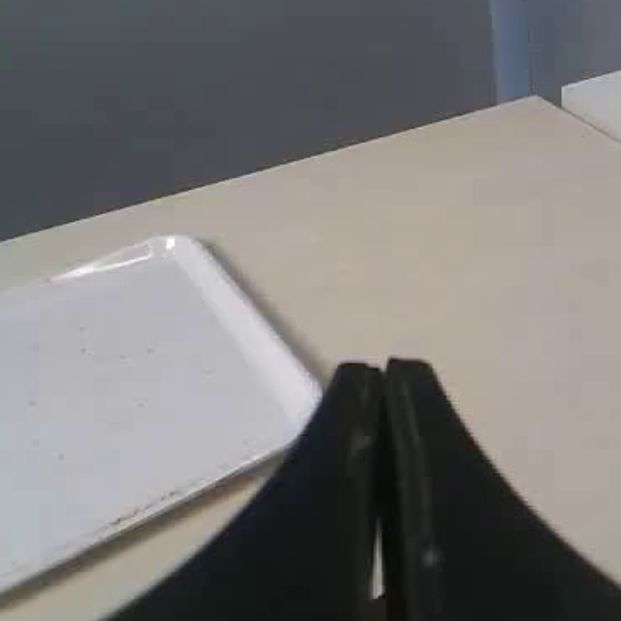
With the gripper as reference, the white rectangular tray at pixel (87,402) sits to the left.
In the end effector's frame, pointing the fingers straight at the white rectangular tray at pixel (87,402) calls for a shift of 16.0 cm to the left and 19.2 cm down.
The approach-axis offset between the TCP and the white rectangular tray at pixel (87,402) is 28.8 cm.
